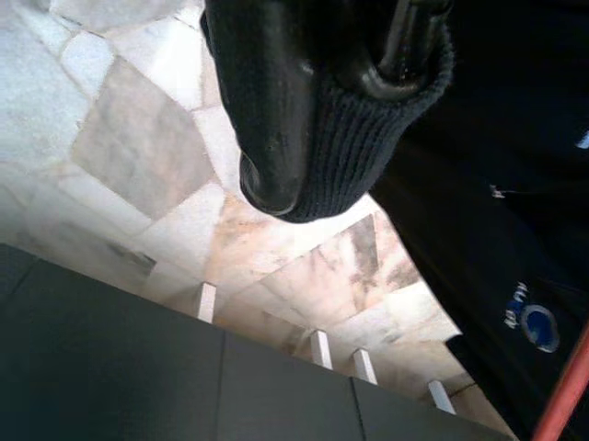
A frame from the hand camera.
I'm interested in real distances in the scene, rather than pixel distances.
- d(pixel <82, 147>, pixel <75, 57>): 7 in.
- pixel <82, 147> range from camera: 30 in.
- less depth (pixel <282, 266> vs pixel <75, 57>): Pixel <75, 57>.
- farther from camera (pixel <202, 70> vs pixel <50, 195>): Pixel <50, 195>.
